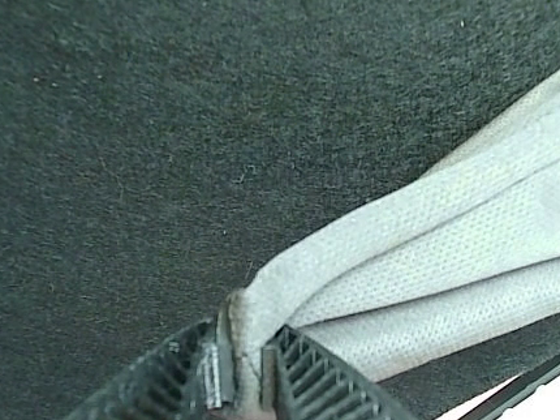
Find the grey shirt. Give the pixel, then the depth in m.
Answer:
(513,231), 0.150 m

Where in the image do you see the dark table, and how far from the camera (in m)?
(85,112), 0.154 m

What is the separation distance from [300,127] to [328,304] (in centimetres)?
4.9

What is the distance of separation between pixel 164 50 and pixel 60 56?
25 mm

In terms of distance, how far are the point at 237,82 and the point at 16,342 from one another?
0.333 ft

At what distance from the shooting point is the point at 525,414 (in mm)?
199

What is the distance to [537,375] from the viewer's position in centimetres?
20.0

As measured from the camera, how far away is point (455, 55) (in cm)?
15.7

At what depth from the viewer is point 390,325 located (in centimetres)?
15.5

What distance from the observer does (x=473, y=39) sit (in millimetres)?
156

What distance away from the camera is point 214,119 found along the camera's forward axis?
0.158 meters

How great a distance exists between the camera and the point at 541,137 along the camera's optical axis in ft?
0.482

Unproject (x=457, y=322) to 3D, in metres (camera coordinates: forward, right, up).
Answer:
(0.158, 0.048, -0.030)

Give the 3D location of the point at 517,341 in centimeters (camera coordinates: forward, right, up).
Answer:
(19.4, 7.8, -4.3)

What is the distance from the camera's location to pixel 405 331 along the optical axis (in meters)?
0.155

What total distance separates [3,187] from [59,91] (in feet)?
0.101
